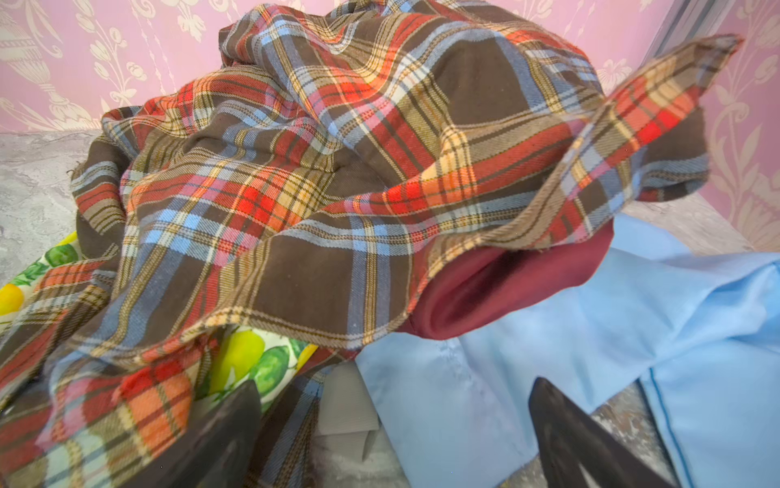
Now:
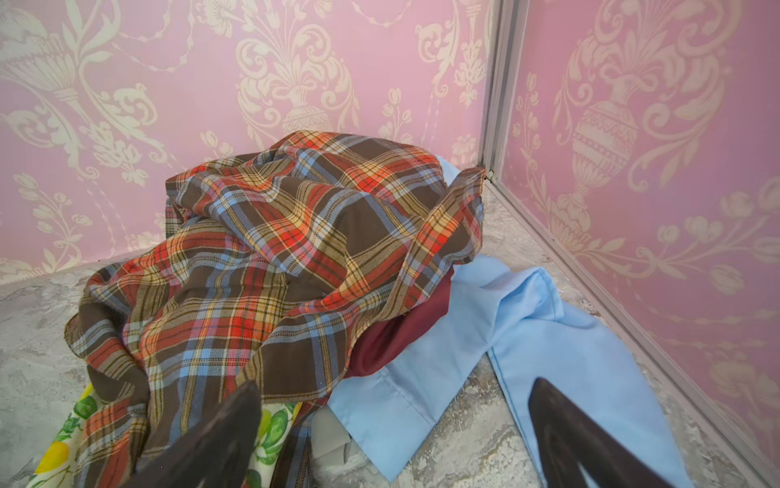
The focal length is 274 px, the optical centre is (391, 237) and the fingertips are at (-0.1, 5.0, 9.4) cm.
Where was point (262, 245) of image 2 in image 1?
[310, 92]
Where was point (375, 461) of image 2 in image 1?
[413, 479]
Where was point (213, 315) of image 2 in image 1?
[220, 175]
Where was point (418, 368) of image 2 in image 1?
[510, 356]
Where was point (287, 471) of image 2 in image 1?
[273, 440]
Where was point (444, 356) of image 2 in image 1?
[562, 354]
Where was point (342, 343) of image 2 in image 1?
[402, 274]
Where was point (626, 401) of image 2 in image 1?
out of view
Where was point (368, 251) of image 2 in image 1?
[488, 125]
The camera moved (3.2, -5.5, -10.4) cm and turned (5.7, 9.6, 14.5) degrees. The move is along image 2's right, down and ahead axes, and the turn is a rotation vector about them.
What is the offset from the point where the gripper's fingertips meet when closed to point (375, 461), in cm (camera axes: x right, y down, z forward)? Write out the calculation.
In image 1: (413, 479)
Lens distortion: small
With the camera's turn undone = (413, 479) rotated by (-5.7, -9.6, -14.5) degrees = (436, 518)
Parallax in x = 436 - 375 = 61 px
Pixels from centre = 436 - 391 = 45 px
Depth = (focal length * move right - pixels from centre * move ahead) / parallax = (274 * 3.2 - 45 * (-10.4)) / 61 = (876.8 - (-468)) / 61 = 1344.8 / 61 = 22.0 cm
Right of the camera: about -1.3 cm
Down from the camera: about 16.9 cm
Offset = (right, down, depth) - fingertips = (-1.3, 16.9, 22.0) - (-0.1, 5.0, 9.4) = (-1.2, 11.9, 12.6) cm
Between the fingers? no
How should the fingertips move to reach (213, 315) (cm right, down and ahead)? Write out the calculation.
In image 1: (220, 175)
Lens distortion: small
With the camera's turn undone = (220, 175) rotated by (-5.7, -9.6, -14.5) degrees = (142, 253)
Parallax in x = 142 - 213 = -71 px
Pixels from centre = 142 - 391 = -249 px
Depth = (focal length * move right - pixels from centre * move ahead) / parallax = (274 * 3.2 - (-249) * (-10.4)) / (-71) = (876.8 - 2589.6) / (-71) = -1712.8 / (-71) = 24.1 cm
Right of the camera: about -15.7 cm
Down from the camera: about 6.4 cm
Offset = (right, down, depth) - fingertips = (-15.7, 6.4, 24.1) - (-0.1, 5.0, 9.4) = (-15.6, 1.4, 14.7) cm
Between the fingers? no
